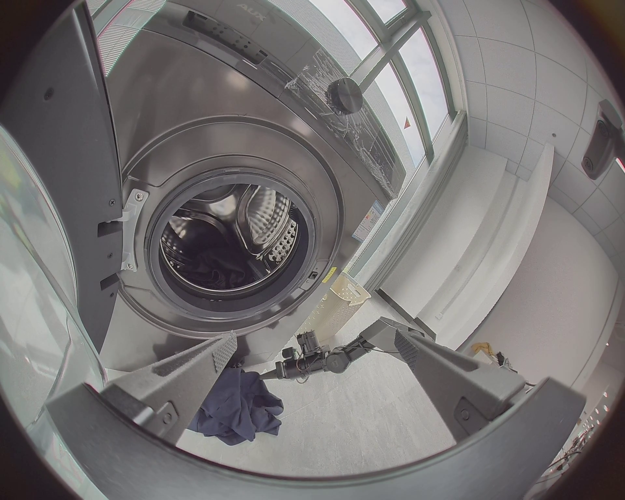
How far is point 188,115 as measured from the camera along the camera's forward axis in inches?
5.21

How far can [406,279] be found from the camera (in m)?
2.183

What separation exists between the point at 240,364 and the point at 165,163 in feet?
1.958

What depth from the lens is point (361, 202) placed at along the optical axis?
36.2 centimetres

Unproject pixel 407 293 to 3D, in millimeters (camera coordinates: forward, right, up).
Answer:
(2138, 1340, -623)

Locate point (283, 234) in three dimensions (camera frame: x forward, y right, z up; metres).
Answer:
(0.626, -0.108, 0.055)

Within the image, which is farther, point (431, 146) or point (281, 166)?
point (431, 146)

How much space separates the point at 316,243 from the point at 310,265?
0.204 feet

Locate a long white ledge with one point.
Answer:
[495, 214]

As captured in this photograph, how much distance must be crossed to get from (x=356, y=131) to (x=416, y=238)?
2368 millimetres

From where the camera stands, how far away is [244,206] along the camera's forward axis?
0.522 metres

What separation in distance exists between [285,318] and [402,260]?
2255 mm

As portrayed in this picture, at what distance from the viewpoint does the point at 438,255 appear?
1.942m

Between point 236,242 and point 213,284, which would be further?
point 236,242

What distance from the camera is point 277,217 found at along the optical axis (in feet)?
2.021

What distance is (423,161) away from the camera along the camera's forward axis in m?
1.727

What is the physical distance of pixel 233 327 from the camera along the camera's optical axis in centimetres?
38.1

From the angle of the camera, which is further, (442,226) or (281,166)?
(442,226)
